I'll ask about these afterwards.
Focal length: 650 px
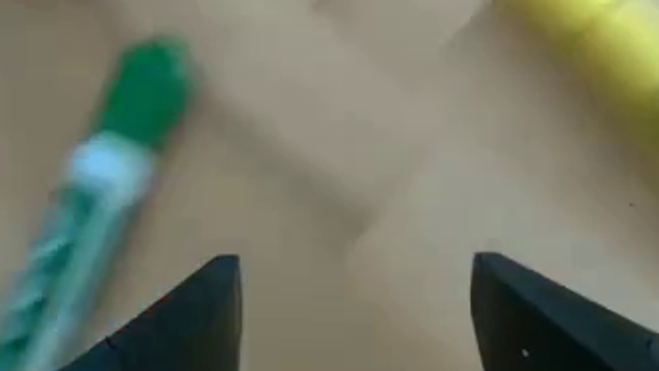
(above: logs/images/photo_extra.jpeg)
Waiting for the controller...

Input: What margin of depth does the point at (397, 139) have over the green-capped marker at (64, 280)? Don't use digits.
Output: Twenty-two millimetres.
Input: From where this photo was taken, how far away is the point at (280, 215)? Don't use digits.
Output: One hundred fifty-five millimetres.
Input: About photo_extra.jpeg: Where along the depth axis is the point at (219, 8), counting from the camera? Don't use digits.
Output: One hundred sixty-five millimetres.
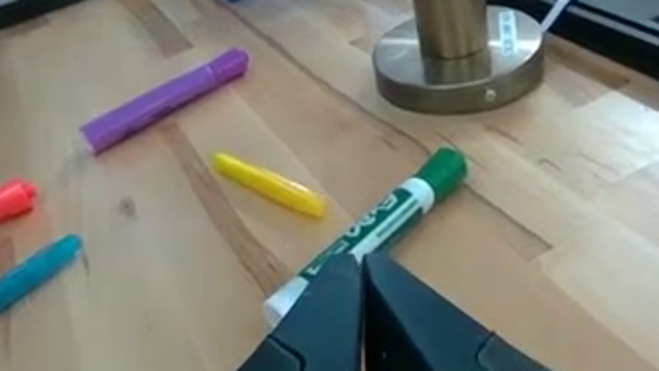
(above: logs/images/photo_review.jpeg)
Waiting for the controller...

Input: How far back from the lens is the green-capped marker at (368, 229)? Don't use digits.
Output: Two hundred seventy-three millimetres.
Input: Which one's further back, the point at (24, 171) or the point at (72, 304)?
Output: The point at (24, 171).
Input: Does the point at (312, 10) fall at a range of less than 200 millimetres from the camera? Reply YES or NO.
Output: NO.
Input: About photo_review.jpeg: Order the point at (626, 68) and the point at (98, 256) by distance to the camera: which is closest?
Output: The point at (98, 256).
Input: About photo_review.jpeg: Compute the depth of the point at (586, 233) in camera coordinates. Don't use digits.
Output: Two hundred seventy-two millimetres.
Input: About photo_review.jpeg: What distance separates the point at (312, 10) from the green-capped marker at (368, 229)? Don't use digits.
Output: Two hundred seventy-eight millimetres.
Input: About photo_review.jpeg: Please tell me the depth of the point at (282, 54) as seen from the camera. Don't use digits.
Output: Four hundred fifty-two millimetres.
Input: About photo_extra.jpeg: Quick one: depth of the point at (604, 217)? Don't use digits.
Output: One hundred fifty-five millimetres.
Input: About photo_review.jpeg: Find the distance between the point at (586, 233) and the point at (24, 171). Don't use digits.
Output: Three hundred seventeen millimetres.
